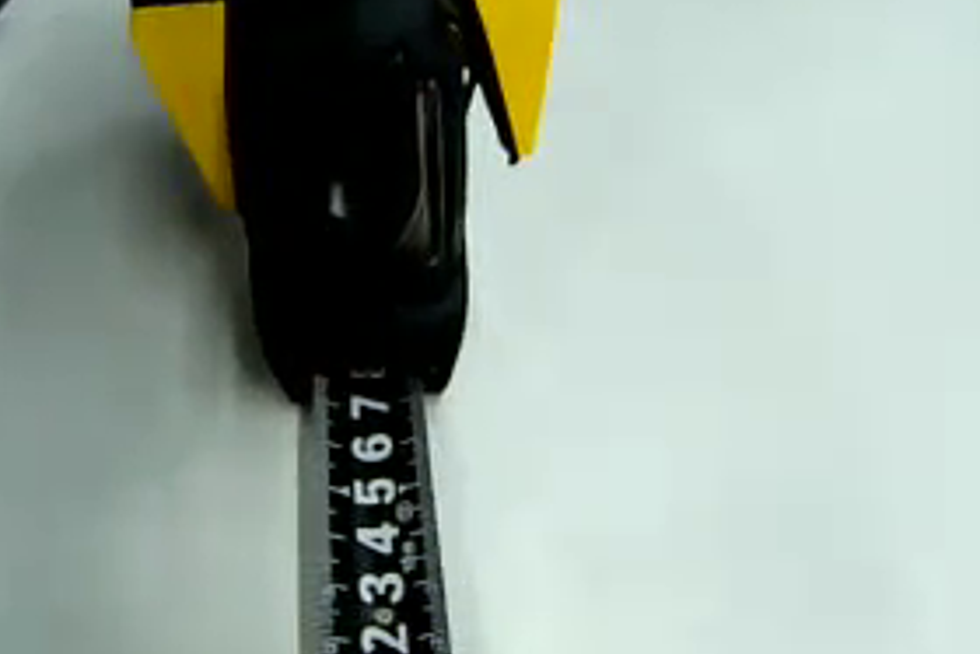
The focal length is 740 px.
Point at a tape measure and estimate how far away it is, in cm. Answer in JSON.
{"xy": [379, 592], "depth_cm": 12.8}
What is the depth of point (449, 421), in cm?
15.9
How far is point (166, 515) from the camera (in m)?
0.15
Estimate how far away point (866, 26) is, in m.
0.27
